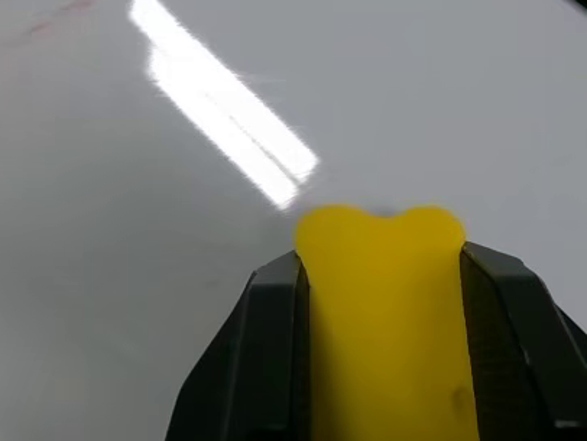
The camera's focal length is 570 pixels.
Compare the surface at (x=242, y=391) with the surface at (x=100, y=153): which one is closer to the camera?
Answer:
the surface at (x=242, y=391)
Which one is closer up, the surface at (x=469, y=433) or the surface at (x=479, y=188)?
Answer:
the surface at (x=469, y=433)
Calculate the distance from the surface at (x=469, y=433) to the surface at (x=242, y=391).
Answer:
39 mm
What depth would a depth sensor at the camera report for the surface at (x=541, y=167)?
Answer:
124 mm
What's the depth to the surface at (x=140, y=104)?
Answer:
133 mm
What's the z-distance of the surface at (x=323, y=174) from the camera?
Answer:
128 mm
How far does the surface at (x=100, y=153) sit from the surface at (x=541, y=167)?
Answer:
99 mm
